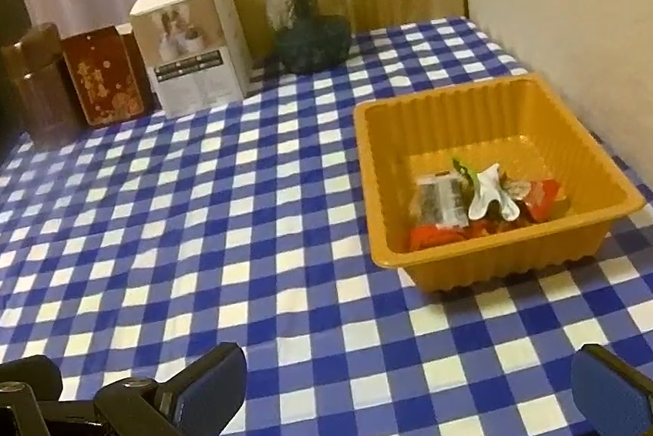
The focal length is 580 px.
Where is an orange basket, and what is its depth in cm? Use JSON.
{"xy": [511, 123], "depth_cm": 64.0}
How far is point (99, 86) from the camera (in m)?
0.814
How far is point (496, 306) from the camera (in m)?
0.451
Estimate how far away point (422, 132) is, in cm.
63.6
